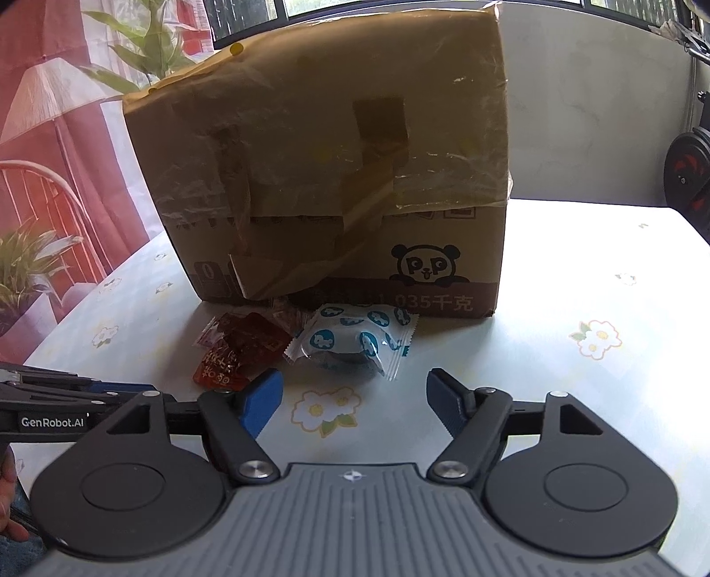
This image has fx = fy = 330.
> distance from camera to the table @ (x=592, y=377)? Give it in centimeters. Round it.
about 17 centimeters
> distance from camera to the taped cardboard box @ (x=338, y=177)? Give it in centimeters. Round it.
about 19 centimeters
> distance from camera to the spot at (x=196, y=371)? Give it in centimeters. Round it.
about 25 centimeters
